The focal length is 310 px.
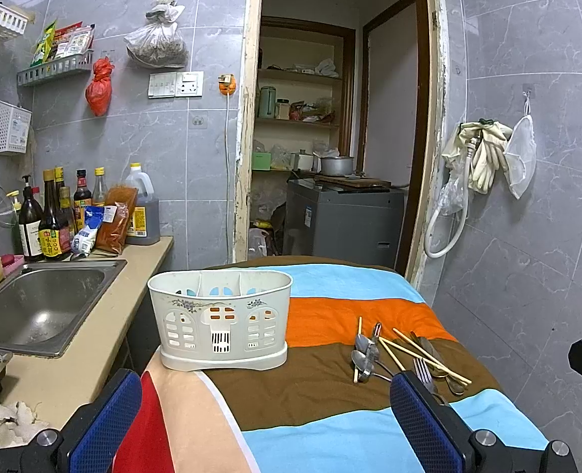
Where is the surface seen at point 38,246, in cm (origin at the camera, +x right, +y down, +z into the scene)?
(-72.2, -0.3, 67.8)

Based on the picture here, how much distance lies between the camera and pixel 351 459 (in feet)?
0.841

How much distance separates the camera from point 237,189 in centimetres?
98.3

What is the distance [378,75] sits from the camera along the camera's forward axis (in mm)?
1796

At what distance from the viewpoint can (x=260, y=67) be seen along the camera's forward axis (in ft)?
6.746

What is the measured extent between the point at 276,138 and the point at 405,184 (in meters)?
1.097

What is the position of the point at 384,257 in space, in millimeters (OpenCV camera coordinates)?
(496, 99, 1595)

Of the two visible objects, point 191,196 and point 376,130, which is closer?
point 191,196

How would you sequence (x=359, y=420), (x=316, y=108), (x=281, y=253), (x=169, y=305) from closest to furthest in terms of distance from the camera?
(x=359, y=420), (x=169, y=305), (x=281, y=253), (x=316, y=108)

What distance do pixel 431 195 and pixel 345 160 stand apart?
697 millimetres

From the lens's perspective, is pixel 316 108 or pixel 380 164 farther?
pixel 316 108

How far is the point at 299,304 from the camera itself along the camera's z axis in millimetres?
581

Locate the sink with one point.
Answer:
(41, 301)

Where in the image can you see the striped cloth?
(321, 463)

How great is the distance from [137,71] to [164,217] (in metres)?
0.507

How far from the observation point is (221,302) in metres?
0.350

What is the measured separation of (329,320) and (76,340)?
44.6cm

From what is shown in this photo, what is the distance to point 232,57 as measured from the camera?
854mm

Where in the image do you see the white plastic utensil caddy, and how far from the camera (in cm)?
(219,320), 36.1 cm

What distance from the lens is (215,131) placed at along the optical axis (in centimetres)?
91.4
